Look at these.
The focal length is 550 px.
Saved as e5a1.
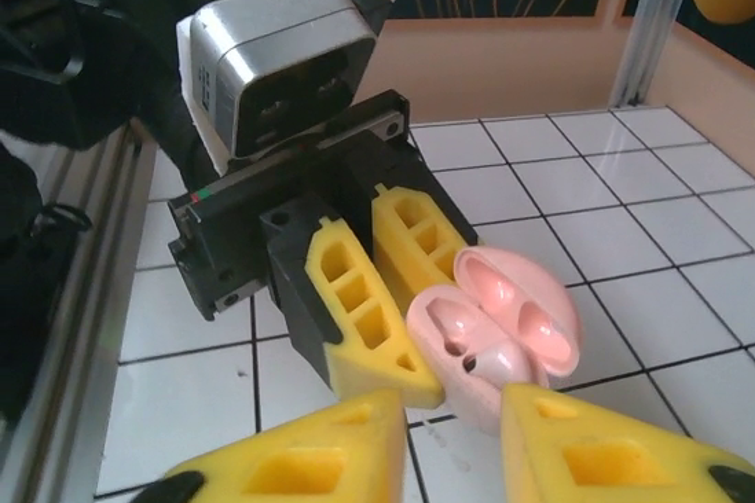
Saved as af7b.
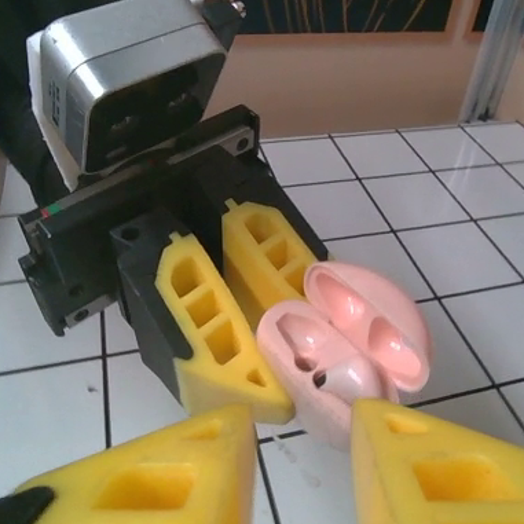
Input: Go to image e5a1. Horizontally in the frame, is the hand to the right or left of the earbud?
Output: Left
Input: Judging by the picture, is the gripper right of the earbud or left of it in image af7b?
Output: Left
